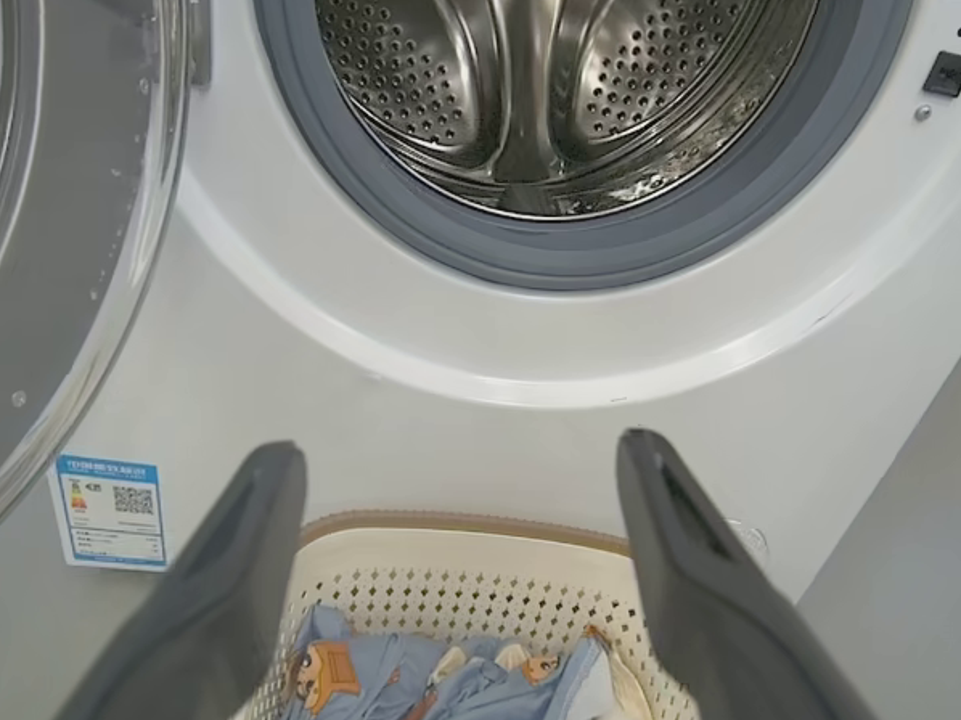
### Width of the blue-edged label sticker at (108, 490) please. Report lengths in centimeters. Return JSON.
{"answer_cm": 6.8}

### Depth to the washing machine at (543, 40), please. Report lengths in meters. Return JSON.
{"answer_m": 0.652}

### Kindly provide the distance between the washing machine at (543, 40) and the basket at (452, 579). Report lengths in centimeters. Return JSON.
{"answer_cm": 42.8}

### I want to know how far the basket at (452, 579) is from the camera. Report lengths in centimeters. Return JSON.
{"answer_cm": 53.1}

